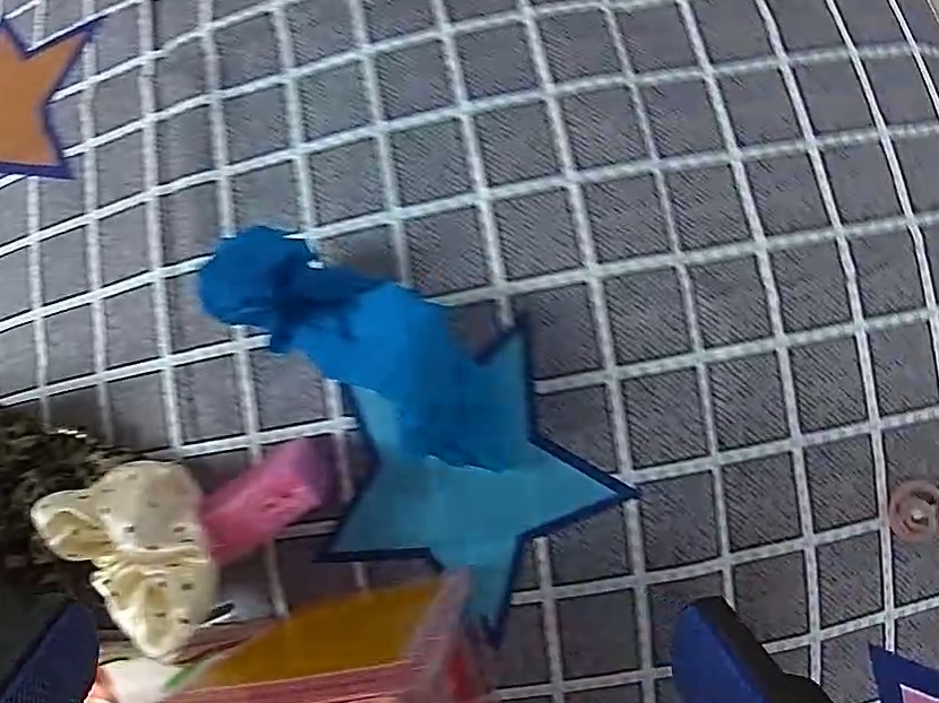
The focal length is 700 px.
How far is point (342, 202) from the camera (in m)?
0.302
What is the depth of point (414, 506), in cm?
28.9
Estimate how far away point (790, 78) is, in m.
0.255
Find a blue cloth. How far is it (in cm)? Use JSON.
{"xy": [372, 335], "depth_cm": 24.4}
